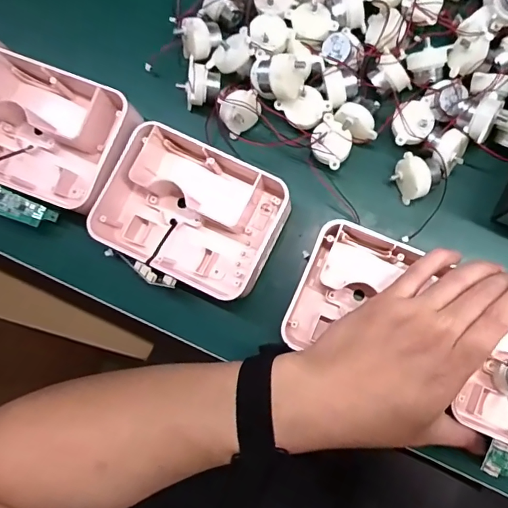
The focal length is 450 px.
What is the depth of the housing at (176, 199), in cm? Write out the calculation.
Edges: (110, 175), (272, 250)
Physical size ~ 14.0 cm
Size in pixels = sqrt((272 - 110)**2 + (250 - 175)**2) = 179 px
Depth = focal length * physical size / size in pixels = 450 * 14.0 / 179 = 35.2 cm
